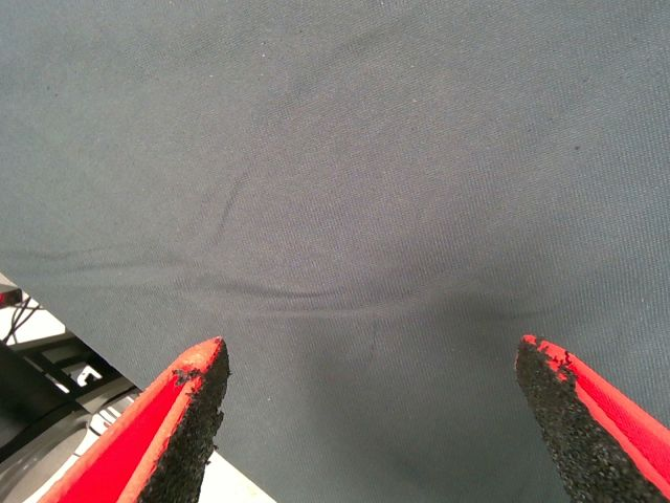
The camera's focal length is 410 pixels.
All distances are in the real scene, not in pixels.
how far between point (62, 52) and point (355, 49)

0.120 m

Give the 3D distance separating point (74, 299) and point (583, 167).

0.214 m

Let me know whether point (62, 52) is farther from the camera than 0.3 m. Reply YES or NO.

NO

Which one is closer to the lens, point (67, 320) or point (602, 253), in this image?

point (602, 253)

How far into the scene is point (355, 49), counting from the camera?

0.143 m

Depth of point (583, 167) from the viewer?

0.137 m

